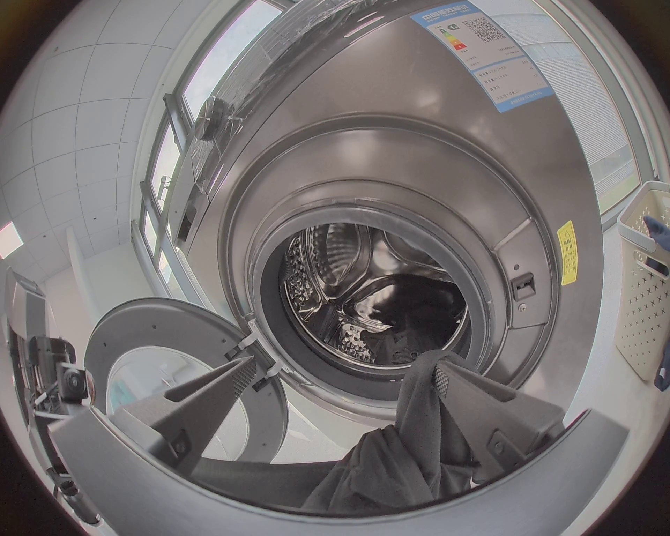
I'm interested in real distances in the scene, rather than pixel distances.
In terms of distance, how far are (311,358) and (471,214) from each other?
1.100 feet

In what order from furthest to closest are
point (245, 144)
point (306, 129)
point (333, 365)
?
point (333, 365)
point (245, 144)
point (306, 129)

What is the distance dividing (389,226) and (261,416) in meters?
0.389

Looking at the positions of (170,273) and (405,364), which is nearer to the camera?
(405,364)

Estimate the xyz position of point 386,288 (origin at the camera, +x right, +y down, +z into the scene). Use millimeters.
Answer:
(142, 56, 498)

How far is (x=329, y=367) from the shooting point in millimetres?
327

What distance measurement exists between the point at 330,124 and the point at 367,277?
0.407m

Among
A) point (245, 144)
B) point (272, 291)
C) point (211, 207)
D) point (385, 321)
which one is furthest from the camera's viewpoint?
point (385, 321)

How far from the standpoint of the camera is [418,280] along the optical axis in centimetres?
44.7

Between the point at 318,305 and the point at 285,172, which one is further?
the point at 318,305

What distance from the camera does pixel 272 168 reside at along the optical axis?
0.172m

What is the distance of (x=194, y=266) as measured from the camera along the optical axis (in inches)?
12.78

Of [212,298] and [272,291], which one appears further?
[212,298]

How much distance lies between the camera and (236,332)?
0.295 metres

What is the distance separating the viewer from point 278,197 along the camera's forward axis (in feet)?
0.615

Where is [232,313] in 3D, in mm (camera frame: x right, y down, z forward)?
(-202, 89, 321)

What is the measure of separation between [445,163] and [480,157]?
1.07 inches

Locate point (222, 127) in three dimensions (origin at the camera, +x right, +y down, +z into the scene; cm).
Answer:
(-13.4, -16.6, 15.8)

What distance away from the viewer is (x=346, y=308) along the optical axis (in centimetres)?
58.8

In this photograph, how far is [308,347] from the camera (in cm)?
34.4

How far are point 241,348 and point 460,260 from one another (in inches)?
13.42

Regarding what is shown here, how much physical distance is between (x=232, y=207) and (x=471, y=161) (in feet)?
0.856

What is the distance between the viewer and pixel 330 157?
14.7 cm
